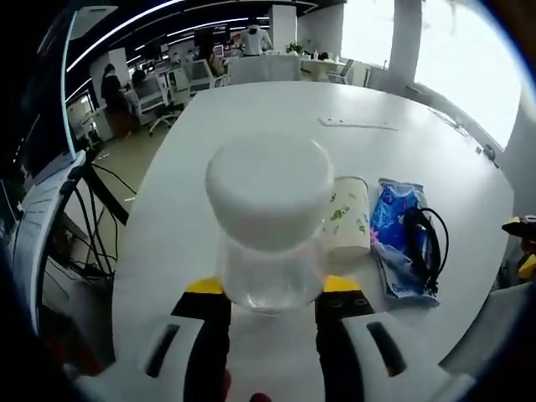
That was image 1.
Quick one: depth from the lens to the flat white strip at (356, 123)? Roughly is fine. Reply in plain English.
It's roughly 45 cm from the lens.
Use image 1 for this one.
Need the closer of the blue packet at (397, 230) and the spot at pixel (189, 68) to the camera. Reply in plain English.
It's the blue packet at (397, 230).
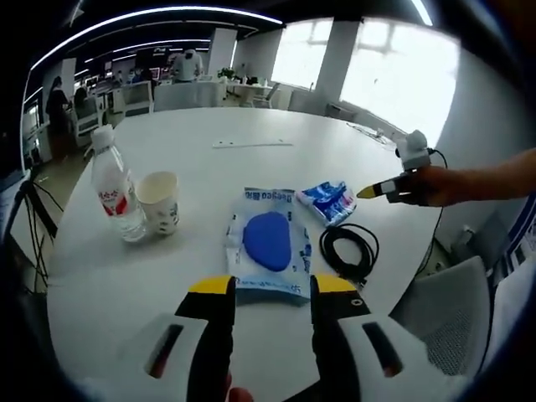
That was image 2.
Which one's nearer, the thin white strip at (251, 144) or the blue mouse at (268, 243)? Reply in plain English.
Should be the blue mouse.
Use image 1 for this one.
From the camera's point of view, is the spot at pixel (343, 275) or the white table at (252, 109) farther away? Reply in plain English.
The white table at (252, 109) is the farther one.
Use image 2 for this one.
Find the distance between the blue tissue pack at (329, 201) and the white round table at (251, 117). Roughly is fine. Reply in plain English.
My estimate is 69 cm.
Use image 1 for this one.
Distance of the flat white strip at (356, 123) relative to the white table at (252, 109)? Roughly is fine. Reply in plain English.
It's about 33 cm.
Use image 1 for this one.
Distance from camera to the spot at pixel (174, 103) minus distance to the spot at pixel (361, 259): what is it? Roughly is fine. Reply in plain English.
209 cm more distance.
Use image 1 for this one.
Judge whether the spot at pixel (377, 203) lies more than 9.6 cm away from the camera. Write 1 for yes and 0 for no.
1
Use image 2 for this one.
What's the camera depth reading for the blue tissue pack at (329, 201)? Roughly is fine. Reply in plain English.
It's 35 cm away.
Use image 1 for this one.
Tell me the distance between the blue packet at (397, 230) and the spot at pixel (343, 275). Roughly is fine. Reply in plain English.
About 10 cm.
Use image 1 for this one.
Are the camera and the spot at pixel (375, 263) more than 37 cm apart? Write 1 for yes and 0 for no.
0
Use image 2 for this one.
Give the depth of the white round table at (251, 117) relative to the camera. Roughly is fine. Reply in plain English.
84 cm.
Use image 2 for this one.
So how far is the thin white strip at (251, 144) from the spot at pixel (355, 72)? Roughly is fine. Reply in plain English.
Straight line: 285 cm.
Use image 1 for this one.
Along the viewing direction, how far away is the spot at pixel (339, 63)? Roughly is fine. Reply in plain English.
I'd say 251 cm.
